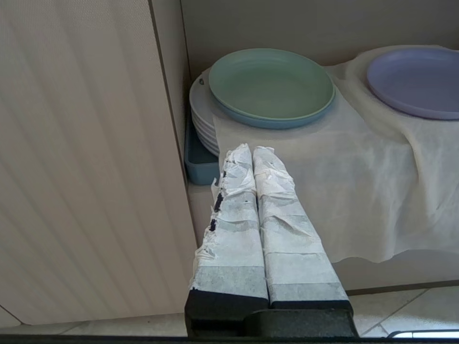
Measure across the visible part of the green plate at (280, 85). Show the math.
Actual size ≈ 19.6 cm
Endpoints: (208, 76), (334, 93)
Size in the image = sqrt((334 - 208)^2 + (93 - 76)^2) = 127 px
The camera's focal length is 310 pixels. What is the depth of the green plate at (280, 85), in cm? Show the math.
Distance = focal length * actual size / size in the image = 310 * 19.6 / 127 = 47.8 cm
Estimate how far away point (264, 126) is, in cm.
43.2
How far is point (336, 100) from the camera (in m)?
0.491
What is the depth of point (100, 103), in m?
0.313
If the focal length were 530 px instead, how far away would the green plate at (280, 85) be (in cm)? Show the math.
Distance = focal length * actual size / size in the image = 530 * 19.6 / 127 = 81.8 cm
